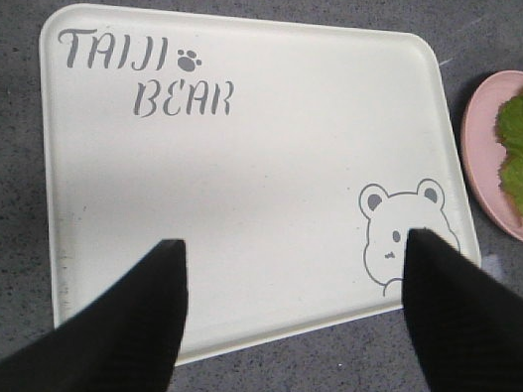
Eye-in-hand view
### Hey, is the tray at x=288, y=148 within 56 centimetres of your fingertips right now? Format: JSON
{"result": true}

